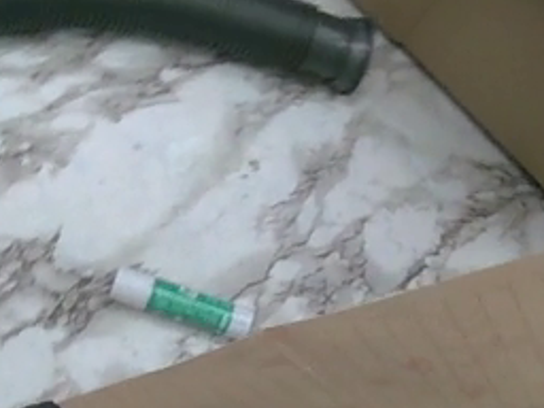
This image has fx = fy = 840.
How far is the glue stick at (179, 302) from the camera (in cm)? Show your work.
Real size ~ 8.0 cm
Opposite edges: (116, 283), (251, 325)
Size in pixels = sqrt((251 - 116)**2 + (325 - 283)**2) = 141 px
Depth = focal length * real size / size in pixels = 840 * 8.0 / 141 = 47.7 cm
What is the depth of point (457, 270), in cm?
58.3
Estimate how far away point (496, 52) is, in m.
0.562
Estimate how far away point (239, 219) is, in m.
0.523
